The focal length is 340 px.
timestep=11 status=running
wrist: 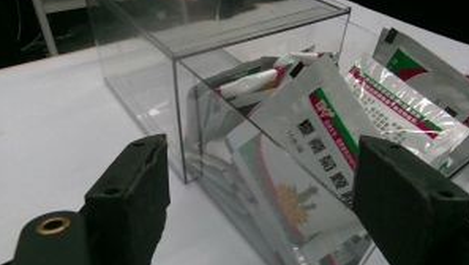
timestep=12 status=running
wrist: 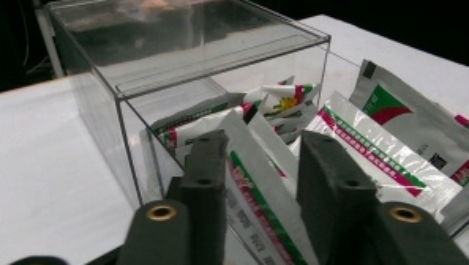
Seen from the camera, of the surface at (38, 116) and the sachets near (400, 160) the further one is the surface at (38, 116).
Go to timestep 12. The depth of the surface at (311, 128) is 6.7 inches.
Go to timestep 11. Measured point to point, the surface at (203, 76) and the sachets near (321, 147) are 3.8 inches apart.
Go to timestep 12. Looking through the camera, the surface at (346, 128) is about 6.5 inches away.
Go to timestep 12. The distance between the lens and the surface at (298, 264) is 4.6 inches.
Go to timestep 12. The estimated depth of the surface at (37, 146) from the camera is 12.4 inches.
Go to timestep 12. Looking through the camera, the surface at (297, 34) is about 9.8 inches away.
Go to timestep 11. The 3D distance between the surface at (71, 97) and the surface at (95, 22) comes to 3.4 inches.
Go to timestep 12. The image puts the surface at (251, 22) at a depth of 10.7 inches.
